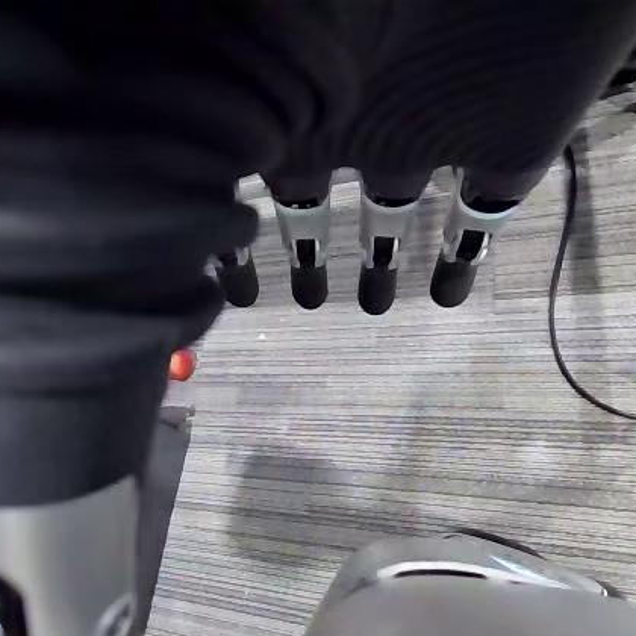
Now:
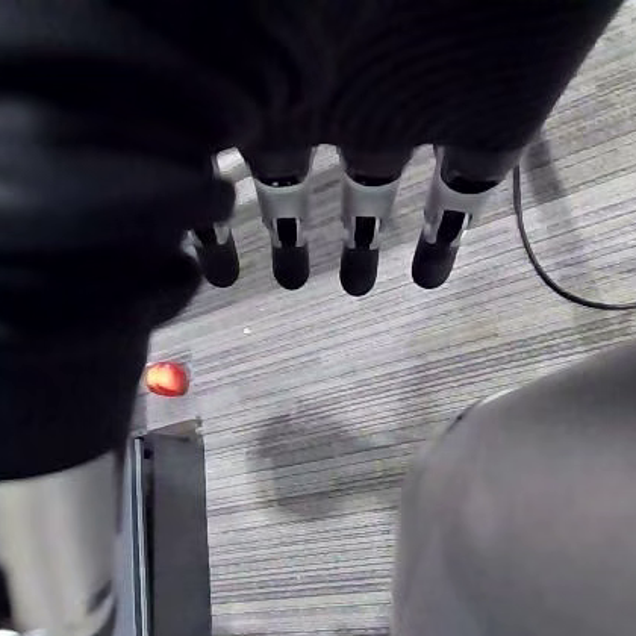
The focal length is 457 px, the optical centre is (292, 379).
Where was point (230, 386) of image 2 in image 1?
[232, 386]
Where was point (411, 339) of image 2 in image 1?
[417, 389]
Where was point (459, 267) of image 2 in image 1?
[482, 333]
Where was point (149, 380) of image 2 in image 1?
hidden
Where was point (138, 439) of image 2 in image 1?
hidden
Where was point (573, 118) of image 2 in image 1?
[627, 221]
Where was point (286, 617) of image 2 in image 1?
[224, 627]
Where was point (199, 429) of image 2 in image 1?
[189, 418]
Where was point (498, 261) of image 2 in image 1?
[521, 337]
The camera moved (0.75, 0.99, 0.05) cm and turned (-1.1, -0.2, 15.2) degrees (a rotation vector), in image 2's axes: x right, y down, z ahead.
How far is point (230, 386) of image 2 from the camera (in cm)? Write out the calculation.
Same point in image 1: (232, 386)
Lens distortion: small
Corrected for the turn = (232, 386) rotated by (1.1, 0.2, -15.2) degrees = (236, 393)
Shift in y = 393 − 386 = 7 px, too small to triangulate
Estimated depth ≈ 67.0 cm
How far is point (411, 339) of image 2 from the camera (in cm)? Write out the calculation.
Same point in image 1: (417, 389)
Lens distortion: small
Corrected for the turn = (417, 389) rotated by (1.1, 0.2, -15.2) degrees = (416, 347)
Shift in y = 347 − 339 = 8 px, too small to triangulate
Estimated depth ≈ 57.4 cm
